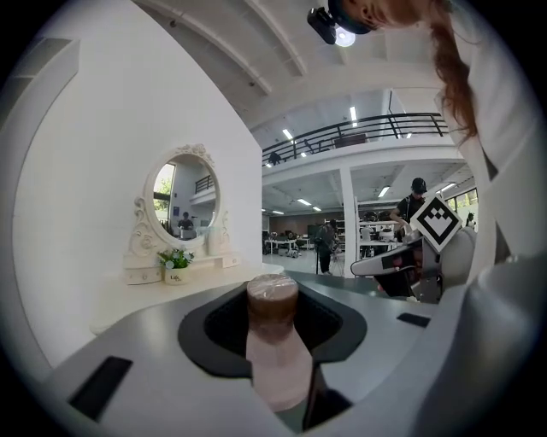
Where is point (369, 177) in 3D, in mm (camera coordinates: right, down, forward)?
(2815, -1202, 3148)

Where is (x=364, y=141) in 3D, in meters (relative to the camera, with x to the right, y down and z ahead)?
(2.242, -1.891, 2.488)

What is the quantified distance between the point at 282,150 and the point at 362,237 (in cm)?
323.1

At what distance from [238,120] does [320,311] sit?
5.301 feet

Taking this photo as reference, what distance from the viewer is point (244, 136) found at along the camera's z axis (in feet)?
4.096

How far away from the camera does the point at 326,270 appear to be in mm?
3365

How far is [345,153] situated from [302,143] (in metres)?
1.363

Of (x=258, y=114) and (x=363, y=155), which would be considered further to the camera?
(x=258, y=114)

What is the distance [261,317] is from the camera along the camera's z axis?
0.079m

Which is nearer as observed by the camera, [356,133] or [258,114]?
[356,133]

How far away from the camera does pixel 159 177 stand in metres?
0.581

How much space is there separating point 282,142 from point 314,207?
107.06 inches

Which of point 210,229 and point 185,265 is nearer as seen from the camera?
point 185,265

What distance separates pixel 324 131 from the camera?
118.60 inches

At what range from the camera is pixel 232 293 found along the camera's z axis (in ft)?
0.267

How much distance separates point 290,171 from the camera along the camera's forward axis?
322.8cm

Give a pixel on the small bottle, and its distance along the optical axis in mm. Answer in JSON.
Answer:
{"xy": [273, 311], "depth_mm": 77}

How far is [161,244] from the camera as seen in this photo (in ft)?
1.879
